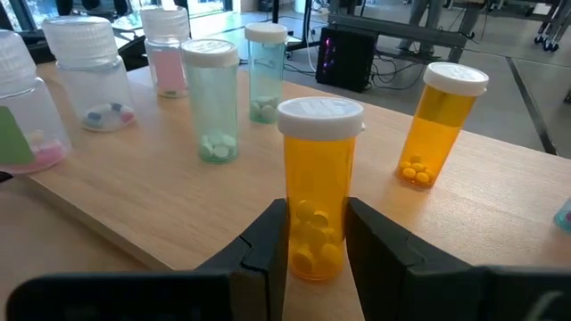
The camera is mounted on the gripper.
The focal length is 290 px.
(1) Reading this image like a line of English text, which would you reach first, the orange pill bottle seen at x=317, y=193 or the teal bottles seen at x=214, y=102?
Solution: The teal bottles
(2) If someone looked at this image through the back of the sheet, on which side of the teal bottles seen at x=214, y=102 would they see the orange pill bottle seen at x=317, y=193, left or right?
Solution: Left
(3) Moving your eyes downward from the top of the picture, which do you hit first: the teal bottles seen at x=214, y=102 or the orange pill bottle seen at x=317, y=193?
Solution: The teal bottles
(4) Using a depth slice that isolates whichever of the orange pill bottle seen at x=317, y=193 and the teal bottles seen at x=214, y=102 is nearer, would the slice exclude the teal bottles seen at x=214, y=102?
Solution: Yes
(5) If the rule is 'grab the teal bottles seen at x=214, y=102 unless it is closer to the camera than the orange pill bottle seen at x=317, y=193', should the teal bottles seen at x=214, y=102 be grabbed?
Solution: Yes
